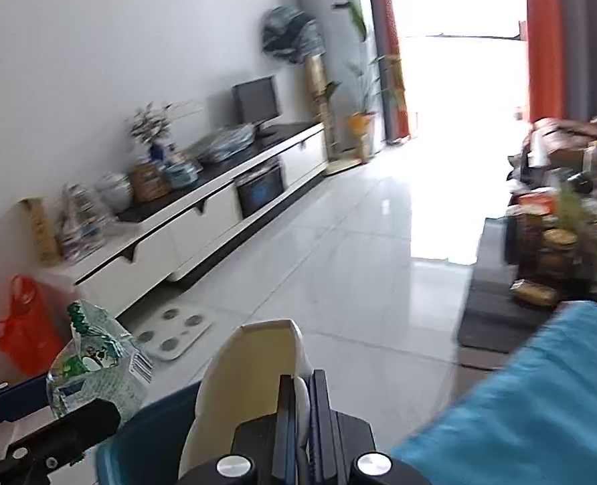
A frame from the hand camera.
the surface at <288, 419> further from lens than the surface at <335, 16>
nope
What distance is the surface at <359, 7> from the camera at? Round it.
2.9 m
Check the photo: how much farther is the surface at <42, 242> than the surface at <493, 242>? Round it.
0.3 m
Which one is farther, camera-wise: the surface at <180, 119> or the surface at <268, 35>?
the surface at <268, 35>
